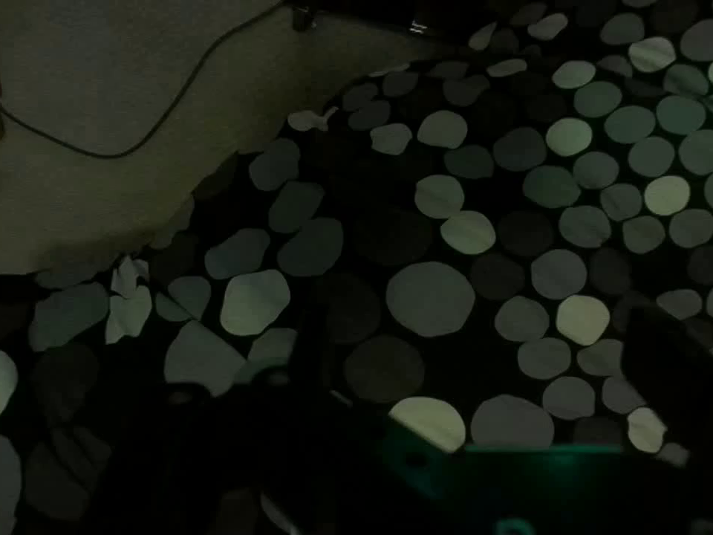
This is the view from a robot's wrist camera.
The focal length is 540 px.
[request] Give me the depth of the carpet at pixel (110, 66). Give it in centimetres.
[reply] 139.9
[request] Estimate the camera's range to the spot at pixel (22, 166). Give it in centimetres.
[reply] 142.7
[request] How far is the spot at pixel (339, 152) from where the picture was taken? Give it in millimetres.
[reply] 664
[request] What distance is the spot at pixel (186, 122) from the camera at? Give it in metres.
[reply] 1.409
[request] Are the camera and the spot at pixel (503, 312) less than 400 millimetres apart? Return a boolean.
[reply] False
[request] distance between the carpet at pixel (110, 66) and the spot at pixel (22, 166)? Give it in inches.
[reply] 13.5
